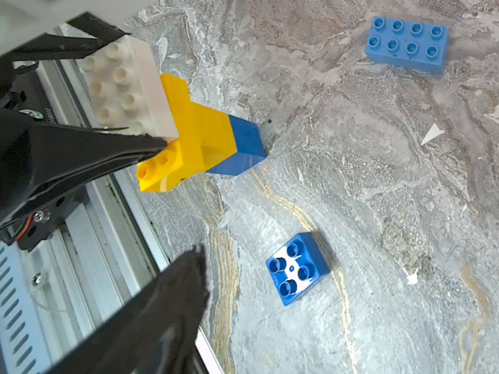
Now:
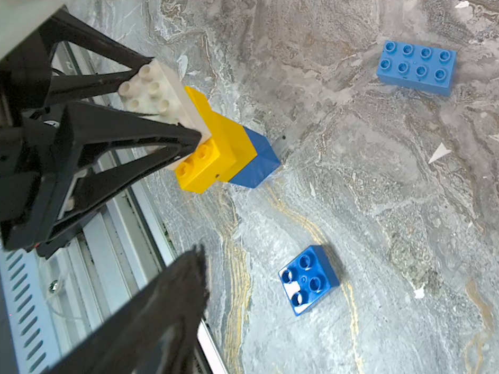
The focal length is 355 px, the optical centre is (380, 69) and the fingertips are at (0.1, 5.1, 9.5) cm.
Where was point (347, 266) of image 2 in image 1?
[337, 253]
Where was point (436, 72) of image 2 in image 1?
[428, 49]
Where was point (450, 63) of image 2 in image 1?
[443, 39]
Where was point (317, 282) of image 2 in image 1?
[305, 270]
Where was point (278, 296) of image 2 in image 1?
[266, 285]
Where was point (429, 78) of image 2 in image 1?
[420, 55]
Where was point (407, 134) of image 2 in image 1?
[398, 115]
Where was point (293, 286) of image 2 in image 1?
[281, 275]
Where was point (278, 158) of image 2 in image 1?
[264, 144]
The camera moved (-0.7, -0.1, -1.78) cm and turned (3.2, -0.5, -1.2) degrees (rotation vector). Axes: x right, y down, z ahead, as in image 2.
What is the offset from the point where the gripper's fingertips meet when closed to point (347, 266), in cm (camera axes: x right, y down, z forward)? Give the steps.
Same point in image 1: (337, 253)
Lens distortion: small
With the camera's turn undone = (337, 253) rotated by (-3.2, 0.5, 1.2) degrees = (335, 278)
Shift in x = 335 − 347 = -12 px
Pixels from centre = 335 − 380 = -45 px
Depth = (focal length × move right − pixels from centre × move ahead) ÷ shift = (355 × (-0.7) − (-45) × (-1.78)) ÷ (-12) = (-248.5 − 80.1) ÷ (-12) = -328.6 ÷ (-12) = 27.4 cm
Right of the camera ≈ -2.5 cm
Down from the camera ≈ 14.3 cm
Offset = (right, down, depth) − fingertips = (-2.5, 14.3, 27.4) − (0.1, 5.1, 9.5) = (-2.6, 9.2, 17.9) cm
Between the fingers? no
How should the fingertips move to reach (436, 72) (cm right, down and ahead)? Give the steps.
Same point in image 1: (428, 49)
Lens distortion: small
With the camera's turn undone = (428, 49) rotated by (-3.2, 0.5, 1.2) degrees = (431, 70)
Shift in x = 431 − 436 = -5 px, too small to triangulate
Depth ≈ 29.8 cm
Right of the camera = (x − centre x) × depth ÷ focal length = (436 − 380) × 29.8 ÷ 355 = 4.7 cm
Down from the camera = (y − centre y) × depth ÷ focal length = (72 − 69) × 29.8 ÷ 355 = 0.3 cm
Offset = (right, down, depth) − fingertips = (4.7, 0.3, 29.8) − (0.1, 5.1, 9.5) = (4.6, -4.8, 20.3) cm
Between the fingers? no
